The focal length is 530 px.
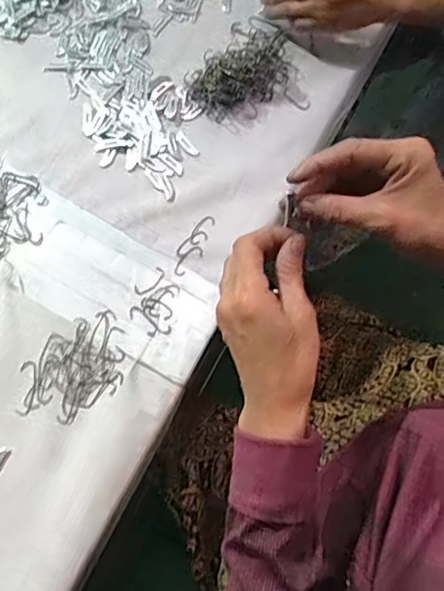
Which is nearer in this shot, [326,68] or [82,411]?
[82,411]

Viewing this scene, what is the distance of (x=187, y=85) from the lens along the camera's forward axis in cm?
57.7

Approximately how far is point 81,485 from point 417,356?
416 mm

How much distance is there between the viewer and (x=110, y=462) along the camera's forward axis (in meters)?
0.479

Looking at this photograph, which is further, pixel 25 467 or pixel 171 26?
pixel 171 26

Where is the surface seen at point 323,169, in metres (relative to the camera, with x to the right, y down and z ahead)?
(0.064, -0.081, 0.331)

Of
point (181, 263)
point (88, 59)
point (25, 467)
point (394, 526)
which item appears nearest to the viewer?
point (394, 526)

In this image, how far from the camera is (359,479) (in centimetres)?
46.8

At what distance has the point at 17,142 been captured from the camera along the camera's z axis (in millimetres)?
556

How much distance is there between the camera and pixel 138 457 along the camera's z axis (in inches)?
19.00

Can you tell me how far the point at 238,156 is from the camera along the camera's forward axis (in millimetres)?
562

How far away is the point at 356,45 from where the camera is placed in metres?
0.610

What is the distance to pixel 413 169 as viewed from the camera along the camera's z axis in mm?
326

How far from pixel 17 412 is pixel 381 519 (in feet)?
1.043

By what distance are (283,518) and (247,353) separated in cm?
10.2

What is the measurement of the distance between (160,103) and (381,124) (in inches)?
18.22

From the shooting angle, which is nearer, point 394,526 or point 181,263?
point 394,526

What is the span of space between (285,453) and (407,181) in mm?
187

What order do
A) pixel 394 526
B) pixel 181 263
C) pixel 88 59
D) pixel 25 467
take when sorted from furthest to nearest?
pixel 88 59
pixel 181 263
pixel 25 467
pixel 394 526

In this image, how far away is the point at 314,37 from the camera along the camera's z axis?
0.590m

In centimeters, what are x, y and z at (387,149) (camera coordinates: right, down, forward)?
(10.4, -9.3, 32.8)

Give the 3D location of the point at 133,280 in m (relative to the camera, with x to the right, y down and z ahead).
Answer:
(-0.088, -0.017, 0.521)

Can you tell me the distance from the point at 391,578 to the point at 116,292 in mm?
328
